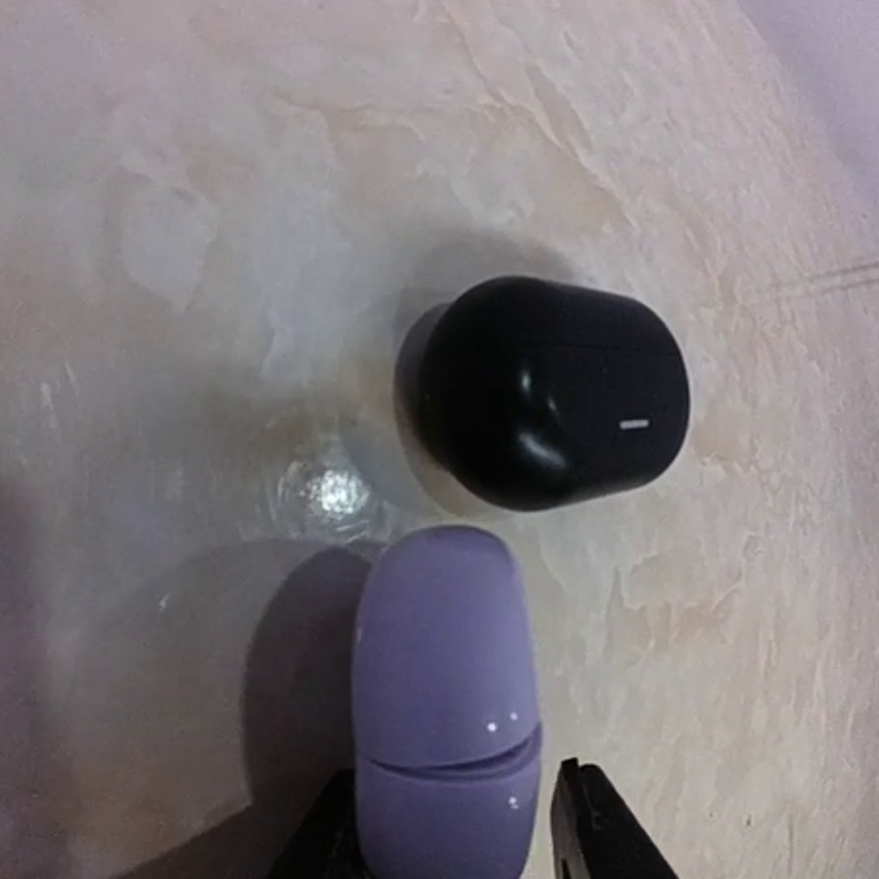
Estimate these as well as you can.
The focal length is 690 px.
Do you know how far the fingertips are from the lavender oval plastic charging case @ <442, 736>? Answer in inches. About 1.2 in straight-line.
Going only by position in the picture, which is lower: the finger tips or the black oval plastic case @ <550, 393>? In the picture, the finger tips appear lower than the black oval plastic case @ <550, 393>.
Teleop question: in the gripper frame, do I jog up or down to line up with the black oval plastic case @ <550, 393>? Move the gripper up.
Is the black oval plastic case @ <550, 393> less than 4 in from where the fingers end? yes
